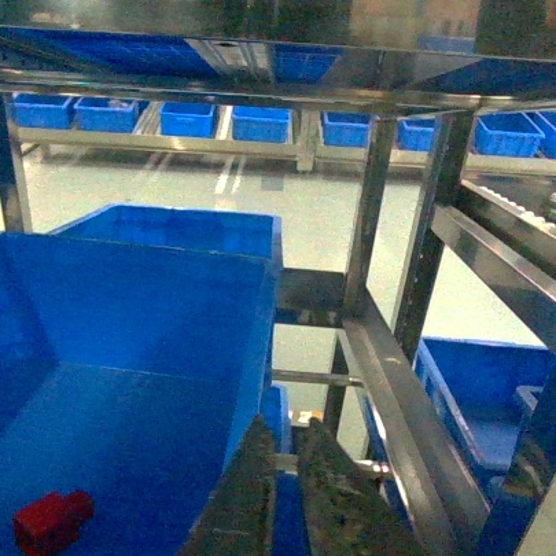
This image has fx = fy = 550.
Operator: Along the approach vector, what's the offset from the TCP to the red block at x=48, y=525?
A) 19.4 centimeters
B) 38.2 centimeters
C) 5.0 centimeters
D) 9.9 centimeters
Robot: A
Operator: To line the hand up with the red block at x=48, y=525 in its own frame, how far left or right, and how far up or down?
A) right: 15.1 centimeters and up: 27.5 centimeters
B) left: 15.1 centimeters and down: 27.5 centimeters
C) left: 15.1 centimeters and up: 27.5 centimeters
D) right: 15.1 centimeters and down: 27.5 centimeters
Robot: B
